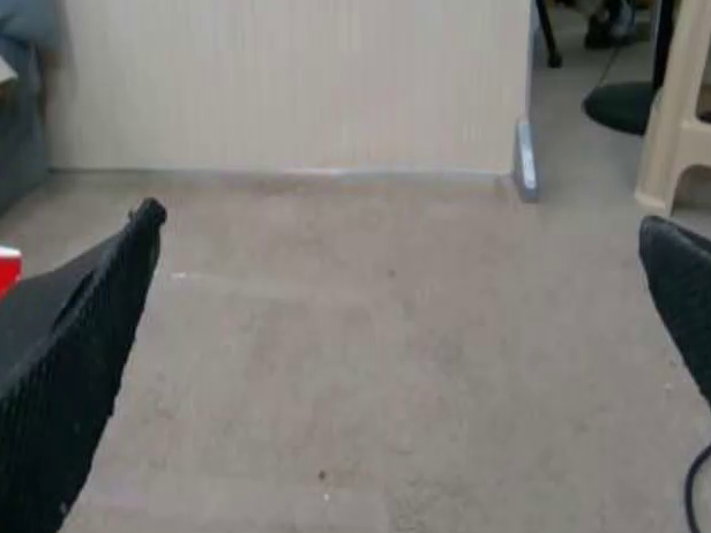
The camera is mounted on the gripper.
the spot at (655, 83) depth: 1.776 metres
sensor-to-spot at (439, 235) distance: 1.125 metres
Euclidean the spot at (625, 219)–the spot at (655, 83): 0.824 metres
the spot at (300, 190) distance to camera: 1.321 metres
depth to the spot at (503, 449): 0.680 metres
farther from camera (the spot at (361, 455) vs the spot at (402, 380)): The spot at (402, 380)
